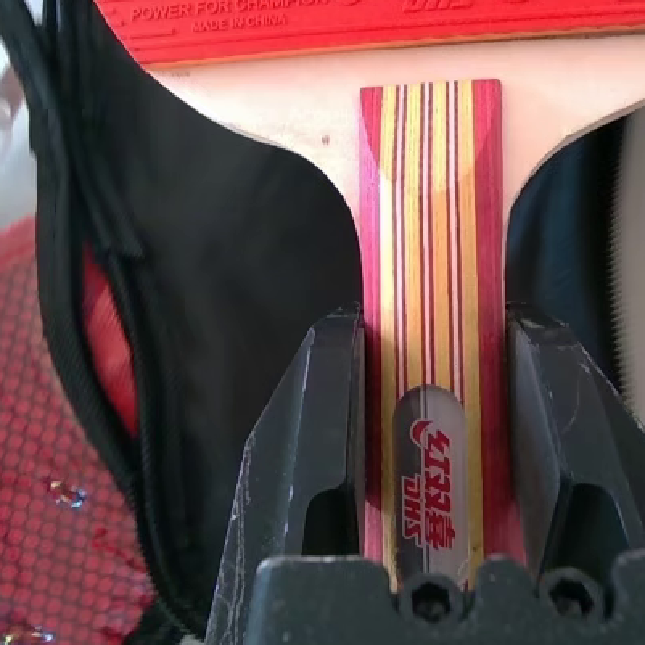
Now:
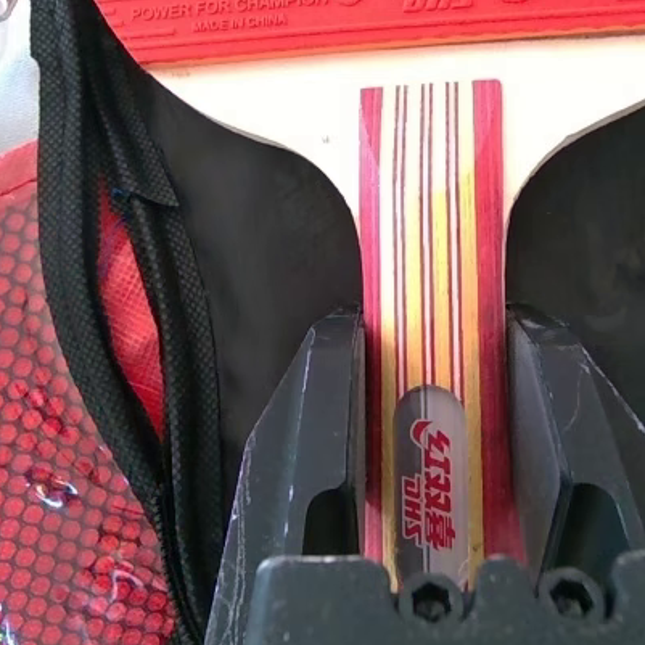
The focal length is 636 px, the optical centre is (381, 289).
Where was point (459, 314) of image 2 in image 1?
moved
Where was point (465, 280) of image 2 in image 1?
moved
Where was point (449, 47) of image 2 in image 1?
moved
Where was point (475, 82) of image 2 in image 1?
moved
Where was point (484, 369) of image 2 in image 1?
moved
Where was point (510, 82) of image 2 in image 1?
moved
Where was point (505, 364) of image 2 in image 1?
on the gripper
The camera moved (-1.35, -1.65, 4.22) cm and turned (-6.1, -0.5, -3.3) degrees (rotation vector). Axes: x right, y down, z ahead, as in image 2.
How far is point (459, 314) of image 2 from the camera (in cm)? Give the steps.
Same point in image 1: it moved, so can't triangulate
Estimated depth ≈ 10.9 cm
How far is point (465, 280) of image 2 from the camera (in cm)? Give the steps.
Same point in image 1: it moved, so can't triangulate
Estimated depth ≈ 10.9 cm
